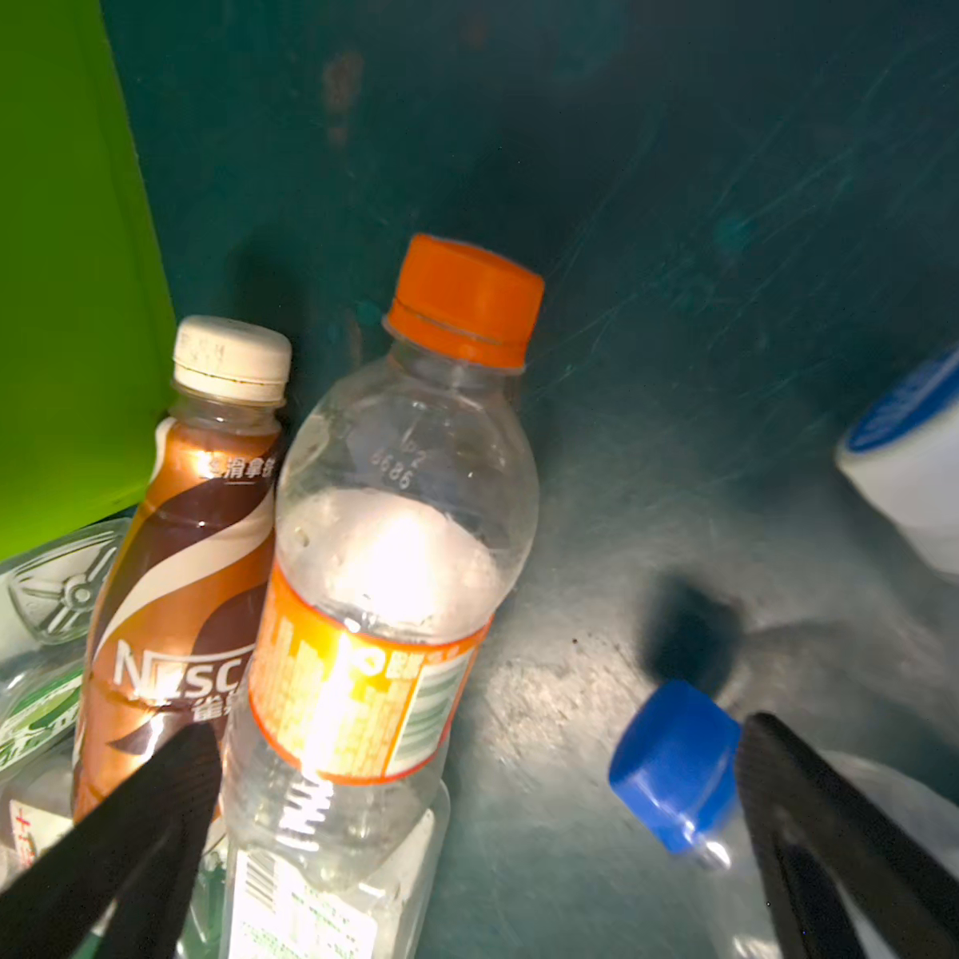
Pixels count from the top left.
- How far the fingers are from the brown coffee bottle at 180,564? Reply in plain English.
- About 0.103 meters.
- How far should you strafe to line up with the orange-capped bottle at 395,540? Reply in plain English.
- For the orange-capped bottle at 395,540: 0.012 meters to the left.
- How far is it, along the gripper's heading, from the fingertips to the orange-capped bottle at 395,540? Reply in plain English.
- Approx. 0.028 meters.
